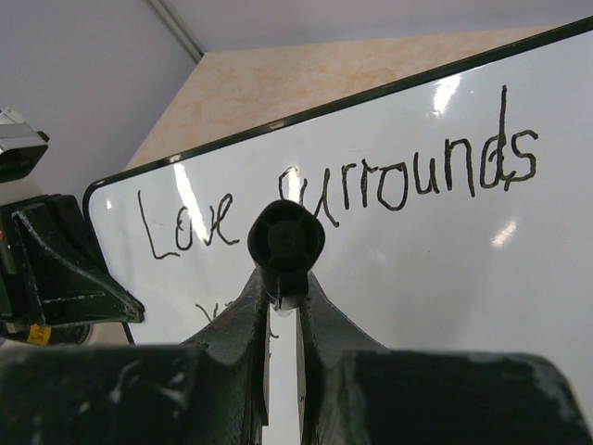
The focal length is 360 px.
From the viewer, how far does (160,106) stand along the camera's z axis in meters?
0.802

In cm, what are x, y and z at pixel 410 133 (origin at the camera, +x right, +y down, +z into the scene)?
(6.3, -5.1, 19.8)

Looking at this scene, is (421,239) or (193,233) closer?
(421,239)

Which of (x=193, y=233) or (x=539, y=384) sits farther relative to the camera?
(x=193, y=233)

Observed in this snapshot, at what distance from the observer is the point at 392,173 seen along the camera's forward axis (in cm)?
20.7

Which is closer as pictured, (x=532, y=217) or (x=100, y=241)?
(x=532, y=217)

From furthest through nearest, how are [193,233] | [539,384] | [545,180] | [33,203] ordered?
[33,203] > [193,233] > [545,180] > [539,384]

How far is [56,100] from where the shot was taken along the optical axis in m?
0.647

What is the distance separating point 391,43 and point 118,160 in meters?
0.577

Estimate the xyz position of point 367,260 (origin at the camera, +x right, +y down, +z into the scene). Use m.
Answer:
(0.044, 0.021, 0.224)

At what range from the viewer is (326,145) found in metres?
0.216

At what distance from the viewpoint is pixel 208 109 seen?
2.237ft

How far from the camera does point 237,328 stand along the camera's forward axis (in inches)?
3.31

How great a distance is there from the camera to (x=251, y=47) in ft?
2.389

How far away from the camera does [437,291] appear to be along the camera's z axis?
0.214 metres

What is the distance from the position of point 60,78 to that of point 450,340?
74.9cm

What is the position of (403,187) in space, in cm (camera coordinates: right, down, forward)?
(6.1, -2.2, 20.6)

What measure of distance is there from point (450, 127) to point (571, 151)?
57 millimetres

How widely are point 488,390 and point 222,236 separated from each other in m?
0.235

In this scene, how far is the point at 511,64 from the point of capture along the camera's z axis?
0.175 meters

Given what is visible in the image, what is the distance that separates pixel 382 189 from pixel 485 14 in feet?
1.375

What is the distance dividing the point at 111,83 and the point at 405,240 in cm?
72.1

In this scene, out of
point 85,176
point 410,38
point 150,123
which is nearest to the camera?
point 410,38
